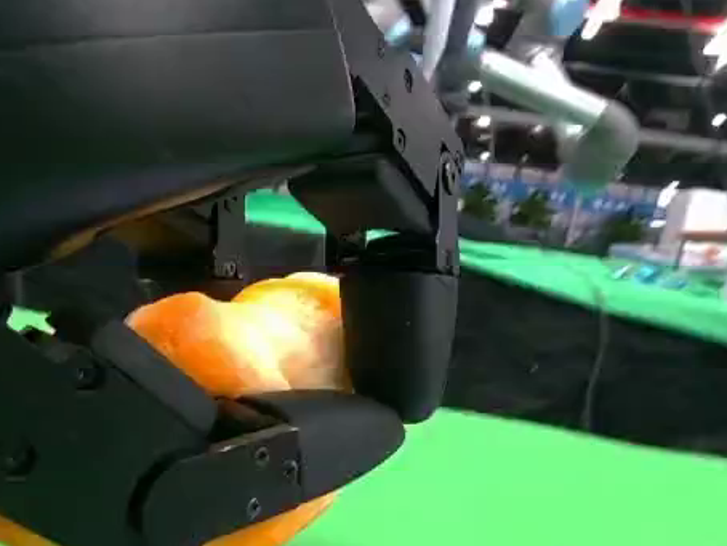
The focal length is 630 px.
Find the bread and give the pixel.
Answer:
(249,341)

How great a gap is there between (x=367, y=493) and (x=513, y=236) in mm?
810

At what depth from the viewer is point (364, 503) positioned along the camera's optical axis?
0.285m

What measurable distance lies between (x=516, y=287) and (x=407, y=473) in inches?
17.03

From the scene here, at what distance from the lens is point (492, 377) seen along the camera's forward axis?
0.734 meters

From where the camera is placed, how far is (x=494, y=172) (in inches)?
176.21

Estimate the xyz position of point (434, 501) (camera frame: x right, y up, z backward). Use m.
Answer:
(0.034, -0.111, -0.298)

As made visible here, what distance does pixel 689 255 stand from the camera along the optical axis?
1.229 metres

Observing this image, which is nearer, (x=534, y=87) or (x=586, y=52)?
(x=534, y=87)

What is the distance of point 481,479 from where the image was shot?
335mm

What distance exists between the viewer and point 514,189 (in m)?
4.458

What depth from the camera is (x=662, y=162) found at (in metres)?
4.834

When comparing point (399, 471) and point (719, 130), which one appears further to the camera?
point (719, 130)

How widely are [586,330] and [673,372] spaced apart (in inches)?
4.28

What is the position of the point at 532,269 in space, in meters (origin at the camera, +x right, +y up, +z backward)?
(0.198, 0.003, -0.742)

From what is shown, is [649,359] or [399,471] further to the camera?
[649,359]

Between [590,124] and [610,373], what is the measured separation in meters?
0.780

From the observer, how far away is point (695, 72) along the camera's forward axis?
4.699 m
